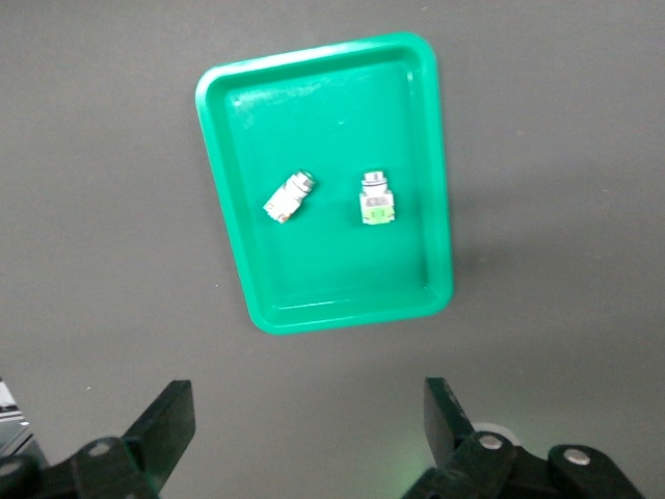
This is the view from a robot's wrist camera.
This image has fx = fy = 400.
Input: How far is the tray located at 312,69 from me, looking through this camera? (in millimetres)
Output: 446 millimetres
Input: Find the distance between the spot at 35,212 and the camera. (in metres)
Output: 0.517 metres
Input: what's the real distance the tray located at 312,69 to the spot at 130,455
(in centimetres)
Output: 43.0 centimetres
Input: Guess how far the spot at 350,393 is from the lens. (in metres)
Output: 0.596 metres
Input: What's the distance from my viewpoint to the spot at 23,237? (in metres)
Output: 0.529 metres
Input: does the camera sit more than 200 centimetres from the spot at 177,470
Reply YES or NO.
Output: NO
